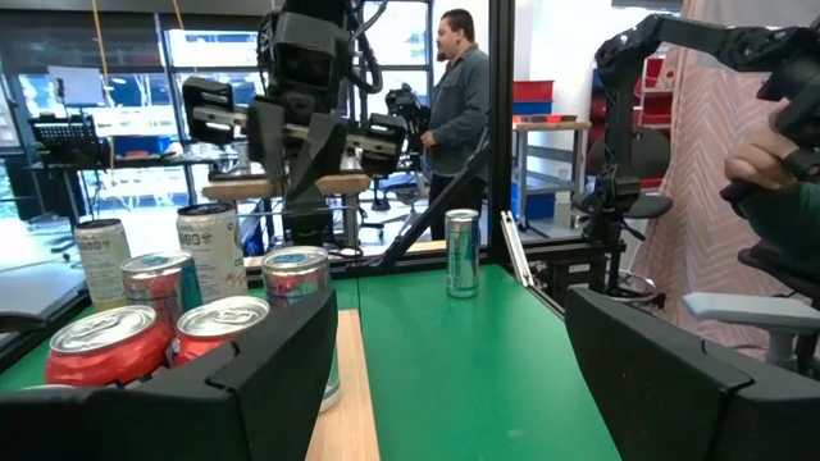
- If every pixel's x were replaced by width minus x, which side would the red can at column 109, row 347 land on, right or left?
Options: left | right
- right
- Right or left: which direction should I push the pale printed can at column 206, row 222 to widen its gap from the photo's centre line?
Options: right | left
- left
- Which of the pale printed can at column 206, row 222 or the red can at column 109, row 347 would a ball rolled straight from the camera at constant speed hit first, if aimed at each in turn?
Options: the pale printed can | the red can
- the red can
